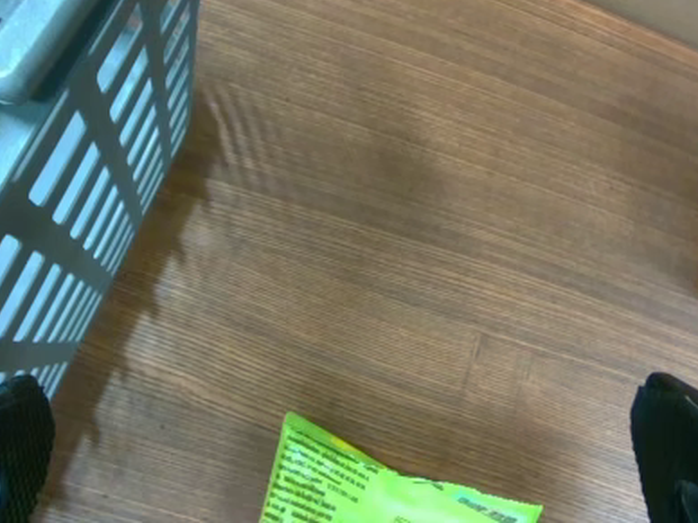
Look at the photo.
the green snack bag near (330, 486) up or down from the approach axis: down
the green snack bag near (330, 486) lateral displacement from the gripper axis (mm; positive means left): +8
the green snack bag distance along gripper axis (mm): 139
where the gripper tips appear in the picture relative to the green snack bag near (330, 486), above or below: above
